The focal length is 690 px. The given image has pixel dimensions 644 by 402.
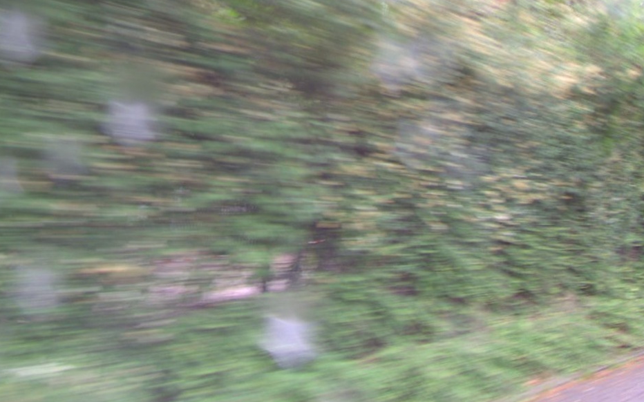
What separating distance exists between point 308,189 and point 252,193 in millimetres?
497

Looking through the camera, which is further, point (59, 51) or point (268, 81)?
point (268, 81)

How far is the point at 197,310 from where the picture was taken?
29.8ft

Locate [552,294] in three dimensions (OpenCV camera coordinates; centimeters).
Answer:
(244, 98, 789)

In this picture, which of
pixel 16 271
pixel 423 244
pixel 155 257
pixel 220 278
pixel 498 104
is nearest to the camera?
pixel 16 271

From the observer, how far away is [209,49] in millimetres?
3636

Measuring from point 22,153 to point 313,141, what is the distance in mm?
2225

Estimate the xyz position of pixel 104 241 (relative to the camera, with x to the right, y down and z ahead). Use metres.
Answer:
(-1.09, 0.19, 3.32)

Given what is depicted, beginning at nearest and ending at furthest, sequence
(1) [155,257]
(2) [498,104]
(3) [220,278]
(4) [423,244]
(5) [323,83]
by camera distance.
(1) [155,257] → (3) [220,278] → (5) [323,83] → (4) [423,244] → (2) [498,104]

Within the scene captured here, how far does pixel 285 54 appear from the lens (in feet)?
14.5

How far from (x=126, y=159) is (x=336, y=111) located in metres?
1.94

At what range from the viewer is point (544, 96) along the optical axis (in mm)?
6901

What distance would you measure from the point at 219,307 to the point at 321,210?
16.8 feet

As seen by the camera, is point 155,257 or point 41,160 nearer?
point 41,160

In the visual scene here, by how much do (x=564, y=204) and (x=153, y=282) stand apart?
210 inches

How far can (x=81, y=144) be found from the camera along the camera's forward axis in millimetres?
3062

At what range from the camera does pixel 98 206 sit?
3292 millimetres

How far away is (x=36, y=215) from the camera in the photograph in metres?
3.01

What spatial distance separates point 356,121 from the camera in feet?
16.5

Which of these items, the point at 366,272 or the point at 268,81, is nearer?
the point at 268,81

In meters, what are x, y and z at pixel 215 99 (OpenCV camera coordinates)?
(-0.60, -0.55, 3.81)

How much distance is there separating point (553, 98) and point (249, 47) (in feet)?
13.2

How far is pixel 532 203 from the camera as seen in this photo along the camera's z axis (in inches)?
283
